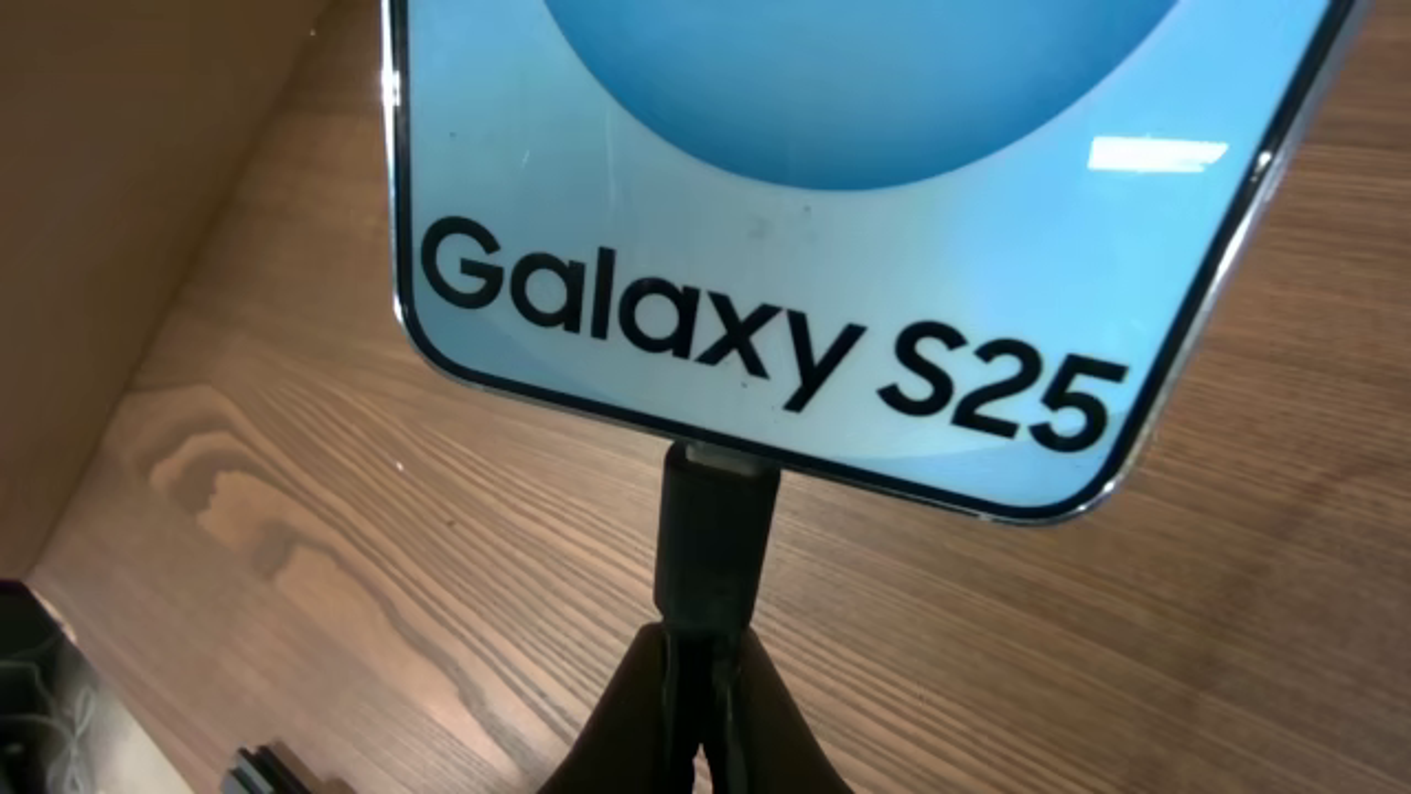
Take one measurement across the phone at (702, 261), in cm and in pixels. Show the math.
Actual size ≈ 7.0 cm
Endpoints: (395, 261), (1233, 261)
Apparent size = 1233 - 395 = 838 px
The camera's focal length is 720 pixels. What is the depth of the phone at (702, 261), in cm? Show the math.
Distance from the camera = focal length · actual size / apparent size = 720 · 7.0 / 838 = 6.0 cm
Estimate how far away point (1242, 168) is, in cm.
5.2
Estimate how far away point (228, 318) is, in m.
0.653
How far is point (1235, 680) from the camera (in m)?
0.266
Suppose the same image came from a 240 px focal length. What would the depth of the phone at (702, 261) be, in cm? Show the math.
Distance from the camera = focal length · actual size / apparent size = 240 · 7.0 / 838 = 2.0 cm
